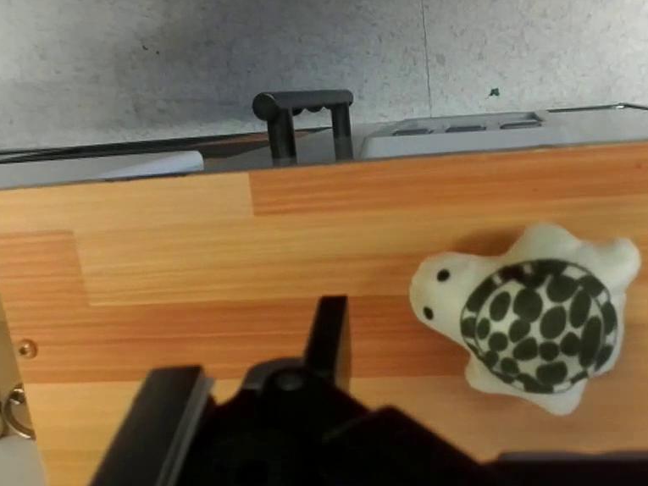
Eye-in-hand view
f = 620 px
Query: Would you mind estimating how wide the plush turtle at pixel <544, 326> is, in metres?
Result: Best guess: 0.068 metres.
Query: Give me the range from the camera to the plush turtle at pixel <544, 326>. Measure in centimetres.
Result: I'd estimate 17.9 centimetres.
